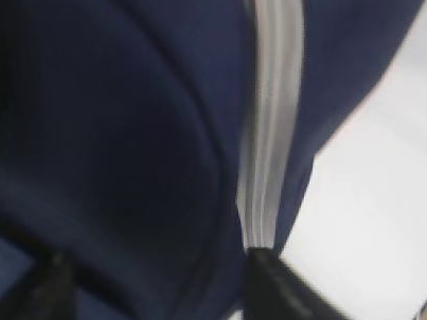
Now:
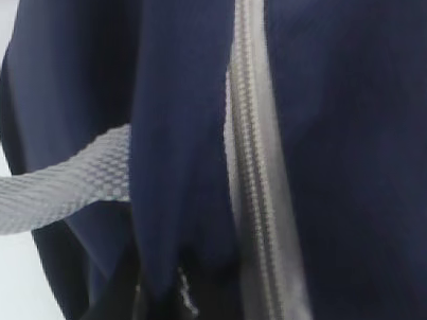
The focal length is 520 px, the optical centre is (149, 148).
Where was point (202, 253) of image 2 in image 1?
moved
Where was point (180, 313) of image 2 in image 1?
on the gripper
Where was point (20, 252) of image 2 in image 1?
out of view
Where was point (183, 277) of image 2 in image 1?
on the gripper
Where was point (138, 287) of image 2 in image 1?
on the gripper
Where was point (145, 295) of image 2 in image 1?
on the gripper
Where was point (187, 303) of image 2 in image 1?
on the gripper
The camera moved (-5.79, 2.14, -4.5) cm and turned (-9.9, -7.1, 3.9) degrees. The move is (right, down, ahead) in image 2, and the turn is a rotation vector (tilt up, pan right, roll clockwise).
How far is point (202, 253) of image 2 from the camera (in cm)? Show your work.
Same point in image 1: it moved, so can't triangulate
Estimated depth ≈ 10.7 cm
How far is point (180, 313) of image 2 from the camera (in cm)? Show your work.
Same point in image 1: it moves with the camera, so can't triangulate
Estimated depth ≈ 8.9 cm
